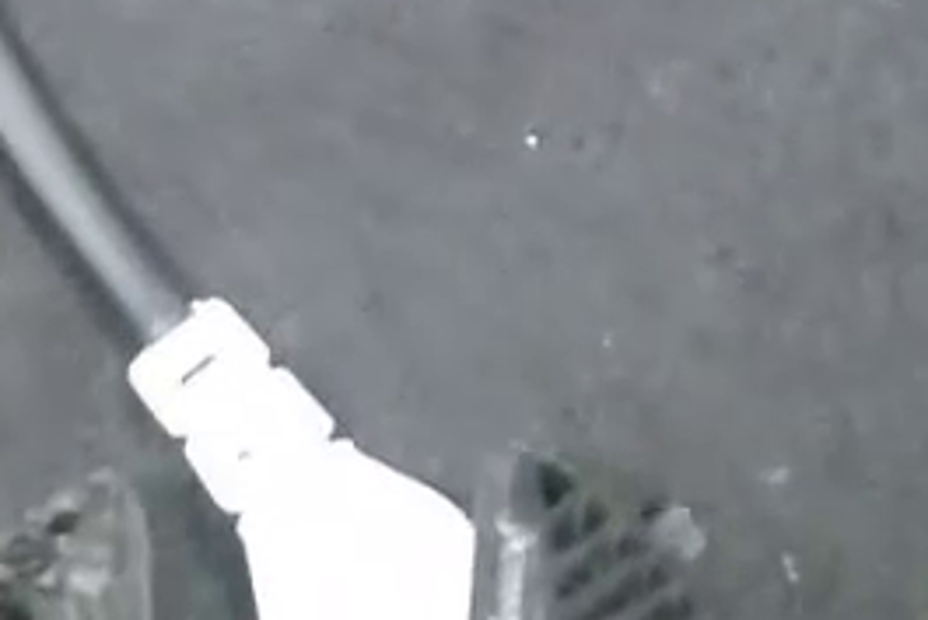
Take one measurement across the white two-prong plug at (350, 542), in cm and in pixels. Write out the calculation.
Actual size: about 1.7 cm
Edges: (253, 586), (448, 498)
Apparent size = sqrt((448 - 253)^2 + (586 - 498)^2) = 214 px
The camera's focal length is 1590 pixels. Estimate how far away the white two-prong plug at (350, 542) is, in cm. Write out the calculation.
Depth = focal length * actual size / apparent size = 1590 * 1.7 / 214 = 12.6 cm
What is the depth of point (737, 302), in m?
0.13
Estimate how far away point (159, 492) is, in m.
0.12
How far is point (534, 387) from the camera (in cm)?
12.9
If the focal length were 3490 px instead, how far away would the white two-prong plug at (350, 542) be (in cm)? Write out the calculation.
Depth = focal length * actual size / apparent size = 3490 * 1.7 / 214 = 27.7 cm
